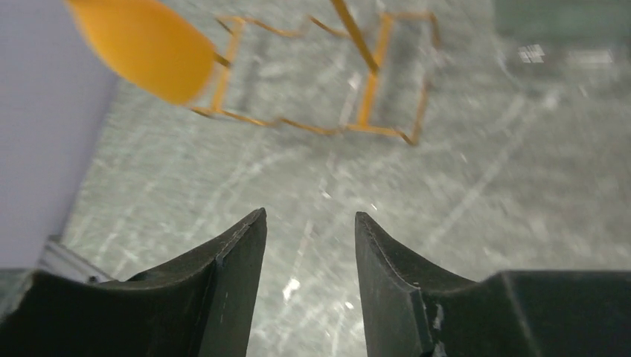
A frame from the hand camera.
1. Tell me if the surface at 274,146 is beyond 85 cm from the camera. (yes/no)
No
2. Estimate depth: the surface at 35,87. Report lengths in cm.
56.1 cm
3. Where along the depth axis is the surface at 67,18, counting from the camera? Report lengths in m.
0.574 m
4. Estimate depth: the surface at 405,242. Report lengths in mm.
388 mm
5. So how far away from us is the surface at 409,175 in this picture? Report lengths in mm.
400 mm
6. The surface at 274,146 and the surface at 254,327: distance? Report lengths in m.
0.258 m
